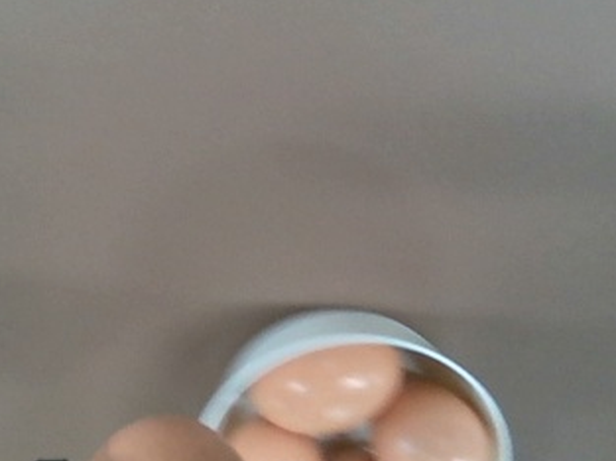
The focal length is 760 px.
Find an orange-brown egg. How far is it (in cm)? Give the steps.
Pixel: (327, 391)
Edges: (256, 409), (401, 373)
Apparent span = sqrt((401 - 256)**2 + (409 - 373)**2) = 149 px
Actual span ~ 5.8 cm
Distance from the camera = focal length * actual span / apparent span = 760 * 5.8 / 149 = 29.6 cm
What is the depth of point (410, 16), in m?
0.272
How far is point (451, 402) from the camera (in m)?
0.296
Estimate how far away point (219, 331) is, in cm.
31.7
